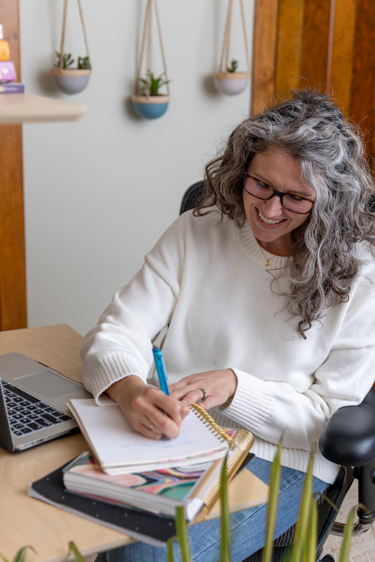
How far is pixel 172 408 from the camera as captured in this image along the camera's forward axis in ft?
3.34

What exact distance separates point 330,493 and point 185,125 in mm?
1516

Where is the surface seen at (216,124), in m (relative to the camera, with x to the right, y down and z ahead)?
(0.12, -0.62, 2.44)

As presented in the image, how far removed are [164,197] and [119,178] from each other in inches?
8.3

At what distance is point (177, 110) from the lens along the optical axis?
7.67ft

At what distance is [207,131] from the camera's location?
2.43m

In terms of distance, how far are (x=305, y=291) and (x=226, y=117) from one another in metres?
1.31

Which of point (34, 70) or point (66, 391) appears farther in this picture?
point (34, 70)

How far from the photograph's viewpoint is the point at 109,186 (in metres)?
2.28

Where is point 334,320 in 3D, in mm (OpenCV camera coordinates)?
(323, 86, 1355)

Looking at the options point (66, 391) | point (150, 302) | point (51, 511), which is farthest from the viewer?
point (150, 302)

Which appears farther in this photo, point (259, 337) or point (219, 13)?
point (219, 13)

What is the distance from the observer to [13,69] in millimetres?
1041

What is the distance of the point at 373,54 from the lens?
2378 millimetres

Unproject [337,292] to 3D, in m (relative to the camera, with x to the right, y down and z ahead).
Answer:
(0.32, 0.03, 1.33)

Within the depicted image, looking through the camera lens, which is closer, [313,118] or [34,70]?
[313,118]

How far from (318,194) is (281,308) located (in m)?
0.29

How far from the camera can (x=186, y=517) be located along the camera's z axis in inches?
33.2

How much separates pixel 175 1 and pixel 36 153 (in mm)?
758

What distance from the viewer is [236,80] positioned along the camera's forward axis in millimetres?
2303

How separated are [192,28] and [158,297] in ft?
4.22

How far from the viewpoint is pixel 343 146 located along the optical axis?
130cm

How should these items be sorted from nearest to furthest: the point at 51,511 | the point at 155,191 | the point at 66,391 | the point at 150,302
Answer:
1. the point at 51,511
2. the point at 66,391
3. the point at 150,302
4. the point at 155,191
